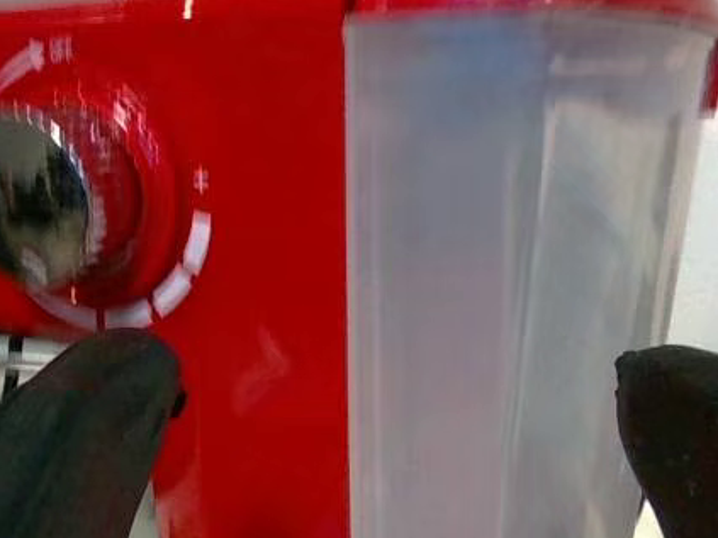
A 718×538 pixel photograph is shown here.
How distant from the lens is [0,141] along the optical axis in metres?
0.153

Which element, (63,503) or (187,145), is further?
(187,145)

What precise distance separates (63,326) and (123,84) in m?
0.070

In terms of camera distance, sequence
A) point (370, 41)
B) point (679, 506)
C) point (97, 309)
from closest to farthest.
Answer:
point (679, 506), point (370, 41), point (97, 309)

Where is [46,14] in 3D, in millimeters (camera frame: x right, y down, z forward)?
(-76, -62, 165)

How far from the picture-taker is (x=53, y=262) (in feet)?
0.518

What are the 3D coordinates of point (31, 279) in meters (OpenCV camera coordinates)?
(-0.079, 0.003, 0.161)

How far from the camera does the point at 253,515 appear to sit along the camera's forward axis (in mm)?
181

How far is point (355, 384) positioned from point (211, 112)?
0.070 m

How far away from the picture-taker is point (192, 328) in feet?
0.559

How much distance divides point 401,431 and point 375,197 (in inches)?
2.16

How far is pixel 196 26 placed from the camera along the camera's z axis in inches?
5.96

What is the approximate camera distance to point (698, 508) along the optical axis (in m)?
0.080

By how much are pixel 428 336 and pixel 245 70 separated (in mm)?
70

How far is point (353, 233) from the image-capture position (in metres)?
0.149

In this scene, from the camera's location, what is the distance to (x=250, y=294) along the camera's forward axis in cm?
16.3

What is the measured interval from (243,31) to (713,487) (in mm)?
122

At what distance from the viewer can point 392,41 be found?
134mm

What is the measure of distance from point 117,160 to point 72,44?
33 mm

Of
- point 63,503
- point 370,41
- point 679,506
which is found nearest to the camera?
point 63,503

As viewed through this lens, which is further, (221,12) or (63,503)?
(221,12)

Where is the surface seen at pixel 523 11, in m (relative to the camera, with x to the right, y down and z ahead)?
(0.030, -0.046, 0.126)
